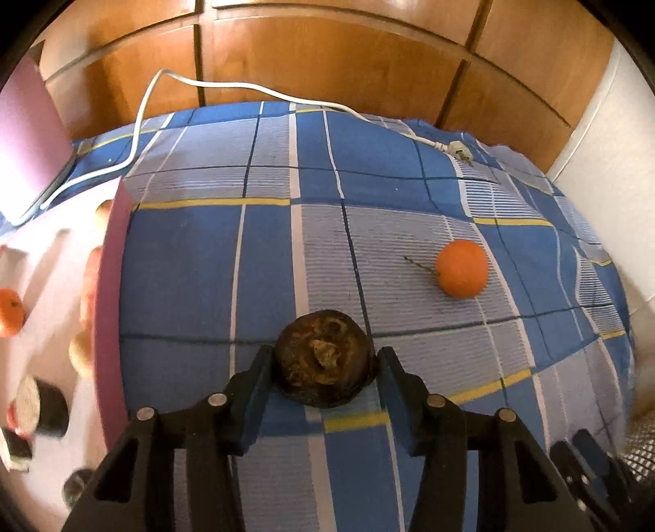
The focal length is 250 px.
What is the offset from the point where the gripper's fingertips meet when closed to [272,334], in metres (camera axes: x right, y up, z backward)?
(-0.028, 0.008, -0.001)

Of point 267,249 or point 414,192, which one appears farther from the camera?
point 414,192

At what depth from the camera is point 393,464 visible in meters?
0.101

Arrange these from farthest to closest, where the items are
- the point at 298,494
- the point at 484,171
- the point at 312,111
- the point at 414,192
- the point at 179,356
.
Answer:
the point at 484,171
the point at 312,111
the point at 414,192
the point at 179,356
the point at 298,494

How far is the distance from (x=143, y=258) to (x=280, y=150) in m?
0.161

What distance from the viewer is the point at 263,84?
0.866 feet

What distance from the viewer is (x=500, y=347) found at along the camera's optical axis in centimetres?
14.7

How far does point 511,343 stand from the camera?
15.0cm

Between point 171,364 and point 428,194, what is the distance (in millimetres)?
249

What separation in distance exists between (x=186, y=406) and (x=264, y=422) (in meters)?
0.041

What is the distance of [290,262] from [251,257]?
0.98 inches

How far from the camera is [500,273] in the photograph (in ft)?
0.607

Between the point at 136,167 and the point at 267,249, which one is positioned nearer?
the point at 267,249

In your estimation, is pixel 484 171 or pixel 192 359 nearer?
pixel 192 359

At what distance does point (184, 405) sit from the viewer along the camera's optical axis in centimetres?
10.1

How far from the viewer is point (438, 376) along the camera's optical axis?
5.18 inches

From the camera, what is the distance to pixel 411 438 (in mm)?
62

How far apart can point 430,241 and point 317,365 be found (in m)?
0.142

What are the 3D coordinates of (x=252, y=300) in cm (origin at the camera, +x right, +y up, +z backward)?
(-4.2, -0.9, -14.0)

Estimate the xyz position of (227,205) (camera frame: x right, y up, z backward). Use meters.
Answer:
(-0.074, 0.060, -0.173)

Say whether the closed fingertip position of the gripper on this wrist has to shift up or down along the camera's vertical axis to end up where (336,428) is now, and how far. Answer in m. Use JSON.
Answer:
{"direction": "down", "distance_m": 0.037}

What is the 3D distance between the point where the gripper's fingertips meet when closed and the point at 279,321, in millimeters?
30

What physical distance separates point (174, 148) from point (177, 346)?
216 millimetres

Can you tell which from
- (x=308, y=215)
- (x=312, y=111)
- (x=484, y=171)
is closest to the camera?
(x=308, y=215)

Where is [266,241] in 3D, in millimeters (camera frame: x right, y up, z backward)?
(-39, 28, -163)

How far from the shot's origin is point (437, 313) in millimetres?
155

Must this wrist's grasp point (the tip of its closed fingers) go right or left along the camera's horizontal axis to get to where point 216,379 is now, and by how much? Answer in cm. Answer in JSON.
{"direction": "left", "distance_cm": 5.5}
